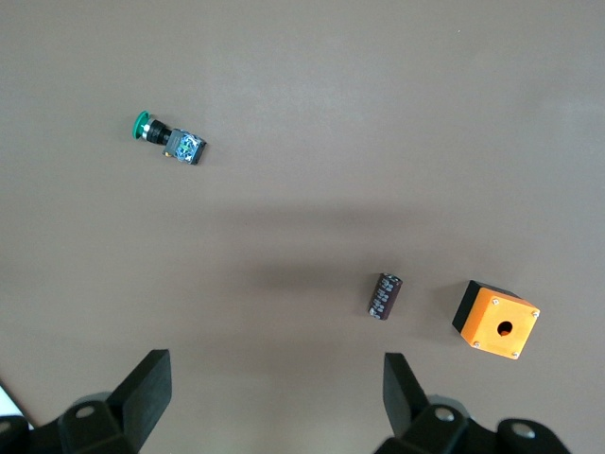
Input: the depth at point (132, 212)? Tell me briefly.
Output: That's 20.0 inches.
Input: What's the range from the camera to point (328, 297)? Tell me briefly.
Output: 21.3 inches or so.
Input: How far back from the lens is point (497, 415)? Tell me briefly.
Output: Around 23.2 inches.
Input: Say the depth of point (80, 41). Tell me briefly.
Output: About 18.1 inches from the camera.
